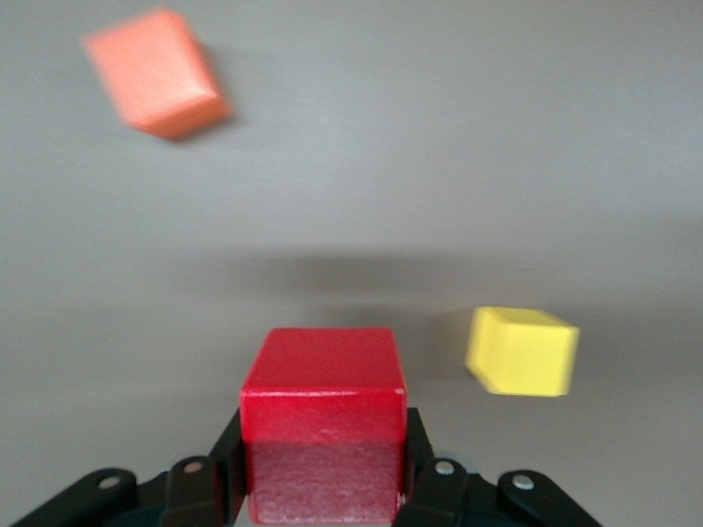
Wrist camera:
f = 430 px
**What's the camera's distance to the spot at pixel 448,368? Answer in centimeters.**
32.4 centimeters

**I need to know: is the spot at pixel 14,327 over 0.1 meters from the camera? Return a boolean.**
true

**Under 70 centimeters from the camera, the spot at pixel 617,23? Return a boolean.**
true

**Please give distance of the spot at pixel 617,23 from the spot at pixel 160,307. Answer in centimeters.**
37.1 centimeters

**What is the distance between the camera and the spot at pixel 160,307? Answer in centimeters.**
29.6 centimeters

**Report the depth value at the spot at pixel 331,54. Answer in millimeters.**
275 millimeters

